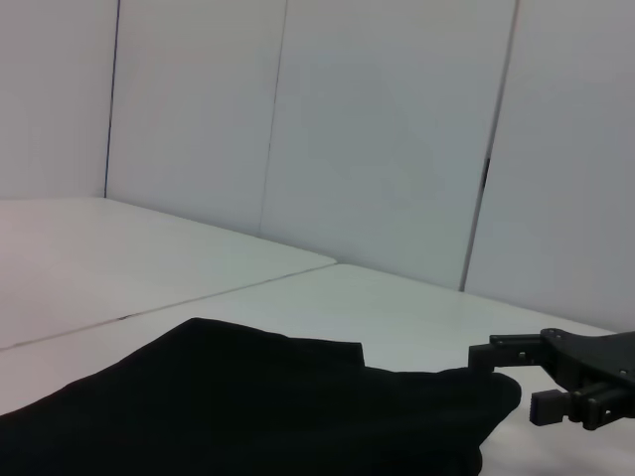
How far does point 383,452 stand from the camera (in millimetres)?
396

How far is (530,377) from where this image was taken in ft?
1.979

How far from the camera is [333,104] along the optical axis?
0.987 m

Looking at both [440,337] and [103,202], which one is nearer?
[440,337]

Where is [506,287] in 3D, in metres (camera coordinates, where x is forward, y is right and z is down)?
(0.890, 0.275, 0.073)

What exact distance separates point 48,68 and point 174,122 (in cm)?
23.3

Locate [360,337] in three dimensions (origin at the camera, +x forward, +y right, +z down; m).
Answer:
(0.645, 0.045, 0.106)

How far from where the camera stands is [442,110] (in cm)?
90.2

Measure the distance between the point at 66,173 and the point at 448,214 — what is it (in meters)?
0.723

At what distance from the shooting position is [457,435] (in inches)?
16.70

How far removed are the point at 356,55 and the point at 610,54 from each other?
36.0 centimetres

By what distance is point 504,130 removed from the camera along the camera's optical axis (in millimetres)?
864

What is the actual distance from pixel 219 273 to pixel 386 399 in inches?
15.79

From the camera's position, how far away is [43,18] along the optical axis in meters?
1.056

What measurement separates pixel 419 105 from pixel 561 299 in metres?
0.347

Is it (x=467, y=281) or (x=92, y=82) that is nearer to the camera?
(x=467, y=281)

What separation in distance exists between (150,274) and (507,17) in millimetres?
589

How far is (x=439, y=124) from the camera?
2.974ft

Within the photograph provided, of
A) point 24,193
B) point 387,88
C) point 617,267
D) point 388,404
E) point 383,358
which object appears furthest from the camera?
point 24,193

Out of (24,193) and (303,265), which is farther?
(24,193)

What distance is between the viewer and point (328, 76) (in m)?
0.985

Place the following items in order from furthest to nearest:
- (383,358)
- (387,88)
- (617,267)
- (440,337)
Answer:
(387,88) > (617,267) > (440,337) > (383,358)

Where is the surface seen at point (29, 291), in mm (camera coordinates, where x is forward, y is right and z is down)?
(625, -296, 55)
